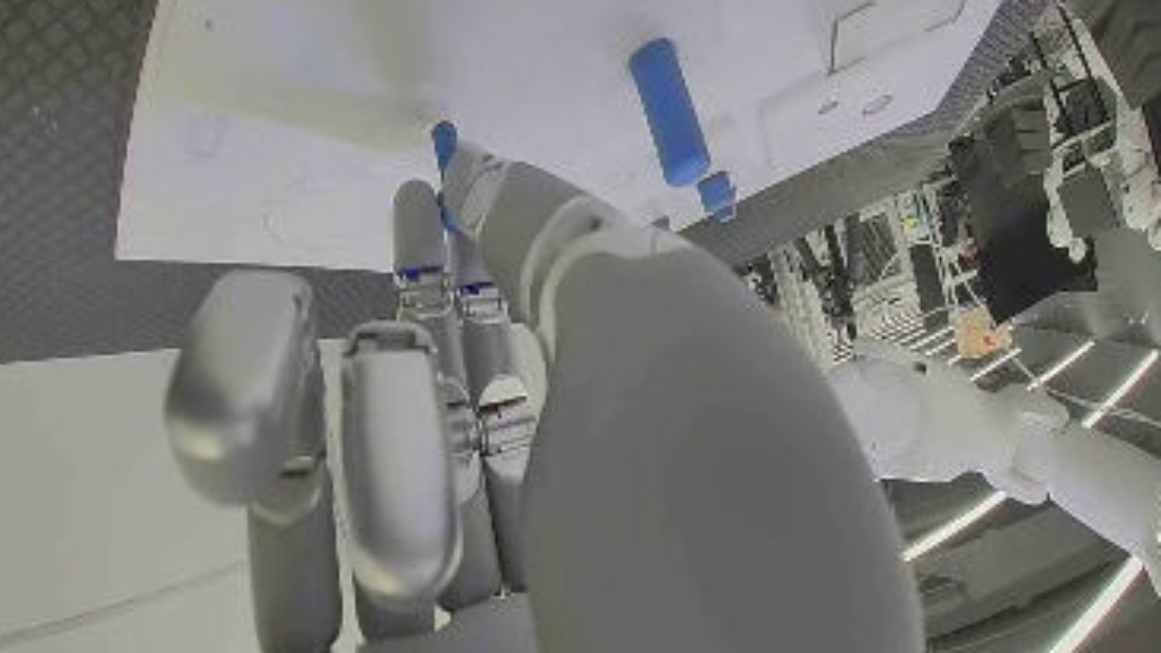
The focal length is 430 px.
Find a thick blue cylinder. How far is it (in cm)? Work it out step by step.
Position in the image: (677, 131)
Opposite edges: (649, 46), (692, 182)
Apparent size = sqrt((692 - 649)^2 + (182 - 46)^2) = 143 px
Physical size ≈ 4.0 cm
Depth = focal length * physical size / apparent size = 430 * 4.0 / 143 = 12.0 cm
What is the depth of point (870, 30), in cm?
12.7
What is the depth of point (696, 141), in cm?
12.3
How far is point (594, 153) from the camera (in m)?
0.196
